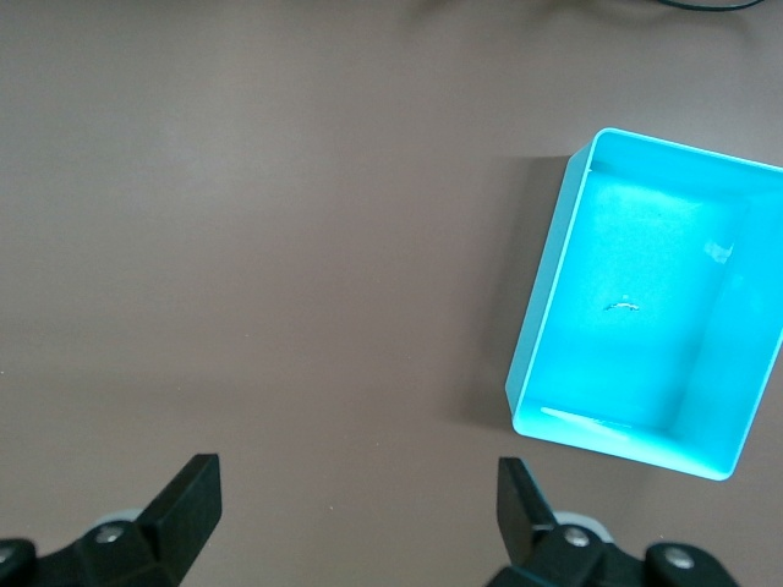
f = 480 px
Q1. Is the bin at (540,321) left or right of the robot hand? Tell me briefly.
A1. Easy: right.

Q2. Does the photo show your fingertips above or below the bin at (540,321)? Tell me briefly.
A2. In the photo, the fingertips are below the bin at (540,321).

